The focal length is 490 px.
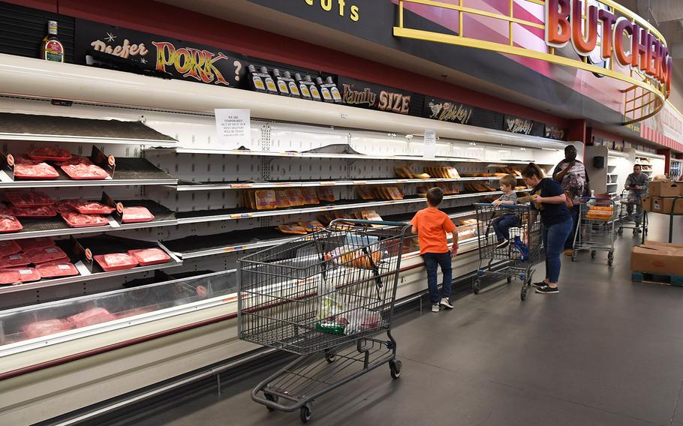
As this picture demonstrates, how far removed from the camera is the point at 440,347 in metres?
4.16

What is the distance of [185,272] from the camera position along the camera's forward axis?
4.58 m

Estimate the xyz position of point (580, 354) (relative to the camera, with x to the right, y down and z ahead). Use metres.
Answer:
(1.96, 1.16, 4.04)

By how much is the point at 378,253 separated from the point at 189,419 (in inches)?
63.0

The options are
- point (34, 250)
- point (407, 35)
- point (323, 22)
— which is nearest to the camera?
point (34, 250)

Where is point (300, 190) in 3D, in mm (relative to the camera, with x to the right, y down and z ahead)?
(-480, -269, 5781)

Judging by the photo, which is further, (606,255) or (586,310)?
(606,255)

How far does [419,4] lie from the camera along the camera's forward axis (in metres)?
6.45

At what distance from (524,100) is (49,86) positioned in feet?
31.0

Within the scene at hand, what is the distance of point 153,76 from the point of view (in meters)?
3.77

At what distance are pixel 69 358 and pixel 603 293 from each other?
583cm

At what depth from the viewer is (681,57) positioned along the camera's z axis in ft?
78.0

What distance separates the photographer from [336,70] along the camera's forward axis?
20.2 ft

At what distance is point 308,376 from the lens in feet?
11.4

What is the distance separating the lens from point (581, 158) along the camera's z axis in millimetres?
13820

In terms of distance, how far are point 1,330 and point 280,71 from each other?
365 cm

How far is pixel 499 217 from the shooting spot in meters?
6.21

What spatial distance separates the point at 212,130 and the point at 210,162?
0.46 m

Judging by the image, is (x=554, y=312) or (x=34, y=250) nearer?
(x=34, y=250)

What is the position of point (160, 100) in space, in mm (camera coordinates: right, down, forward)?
(-1358, -844, 3703)

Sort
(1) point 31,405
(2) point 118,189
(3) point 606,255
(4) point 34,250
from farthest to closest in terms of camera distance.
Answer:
(3) point 606,255 → (2) point 118,189 → (4) point 34,250 → (1) point 31,405

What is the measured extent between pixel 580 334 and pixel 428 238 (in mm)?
1647
